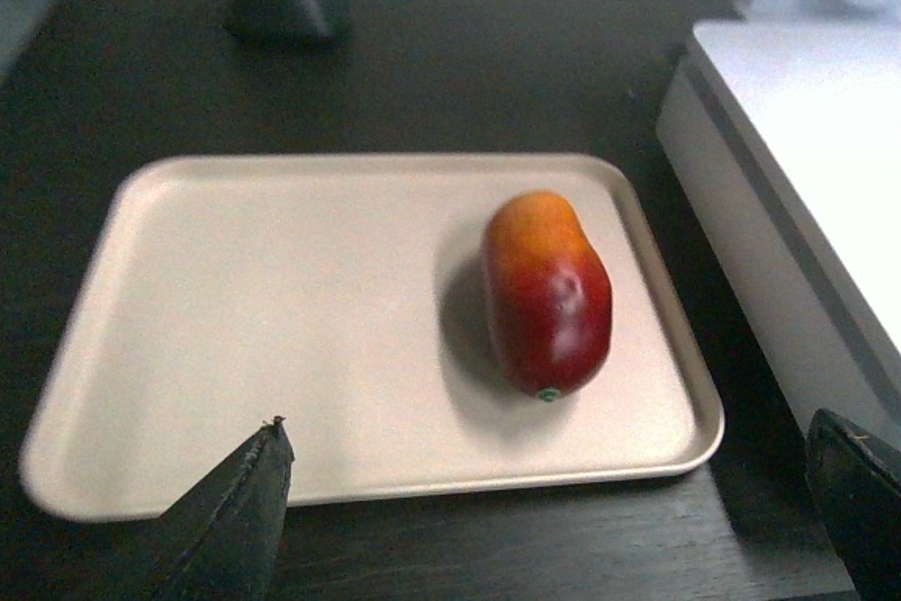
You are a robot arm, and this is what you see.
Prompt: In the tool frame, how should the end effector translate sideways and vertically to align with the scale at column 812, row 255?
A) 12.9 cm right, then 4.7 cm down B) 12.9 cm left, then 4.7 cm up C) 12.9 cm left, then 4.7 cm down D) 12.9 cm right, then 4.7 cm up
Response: A) 12.9 cm right, then 4.7 cm down

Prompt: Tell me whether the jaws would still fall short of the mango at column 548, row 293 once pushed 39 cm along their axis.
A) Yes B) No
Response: B) No

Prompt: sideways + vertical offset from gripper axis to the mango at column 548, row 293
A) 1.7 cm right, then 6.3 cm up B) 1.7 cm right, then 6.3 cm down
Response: B) 1.7 cm right, then 6.3 cm down

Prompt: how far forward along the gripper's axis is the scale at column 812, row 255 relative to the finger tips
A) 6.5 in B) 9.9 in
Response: A) 6.5 in

